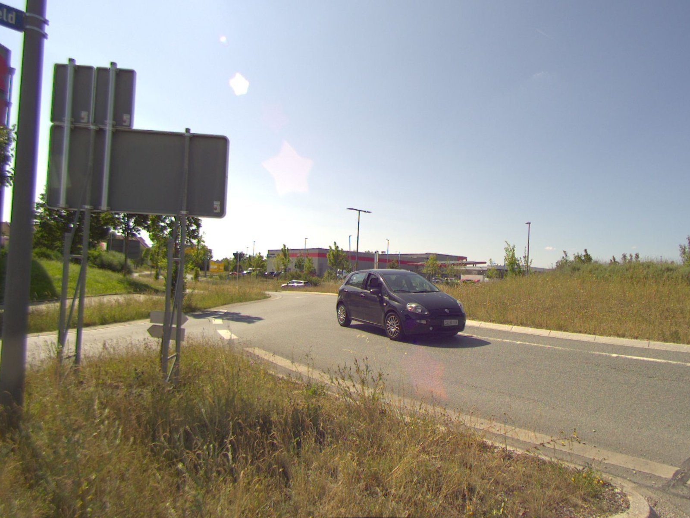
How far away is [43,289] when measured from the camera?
17.2 meters

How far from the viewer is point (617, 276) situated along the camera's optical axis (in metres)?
14.4

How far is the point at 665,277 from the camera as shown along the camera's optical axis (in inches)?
512

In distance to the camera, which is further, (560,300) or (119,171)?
(560,300)

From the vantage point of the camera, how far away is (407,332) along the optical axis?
951 cm

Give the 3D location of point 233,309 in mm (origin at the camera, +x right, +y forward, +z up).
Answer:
(-3752, 14719, -1662)

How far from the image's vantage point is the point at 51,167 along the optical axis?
483 cm

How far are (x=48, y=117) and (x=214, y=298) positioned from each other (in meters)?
13.7

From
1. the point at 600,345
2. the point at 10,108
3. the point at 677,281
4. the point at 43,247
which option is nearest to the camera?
the point at 10,108

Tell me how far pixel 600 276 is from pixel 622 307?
361cm

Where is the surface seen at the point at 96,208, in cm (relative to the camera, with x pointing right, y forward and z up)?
(-265, 473, 52)

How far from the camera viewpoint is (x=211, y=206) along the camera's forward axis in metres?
4.84

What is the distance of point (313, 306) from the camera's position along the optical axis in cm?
1613

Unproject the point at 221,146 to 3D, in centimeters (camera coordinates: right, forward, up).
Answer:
(-140, 498, 124)

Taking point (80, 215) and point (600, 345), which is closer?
point (80, 215)

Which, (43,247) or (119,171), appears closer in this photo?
(119,171)

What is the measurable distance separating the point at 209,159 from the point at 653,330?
32.0ft

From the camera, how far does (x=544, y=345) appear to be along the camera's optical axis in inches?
317

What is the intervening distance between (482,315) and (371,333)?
14.2 ft

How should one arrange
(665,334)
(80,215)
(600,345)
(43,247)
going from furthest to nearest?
(43,247)
(665,334)
(600,345)
(80,215)

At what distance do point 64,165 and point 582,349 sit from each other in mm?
8340

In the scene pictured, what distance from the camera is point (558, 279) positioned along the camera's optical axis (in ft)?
52.6

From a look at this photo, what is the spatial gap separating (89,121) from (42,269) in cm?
1883
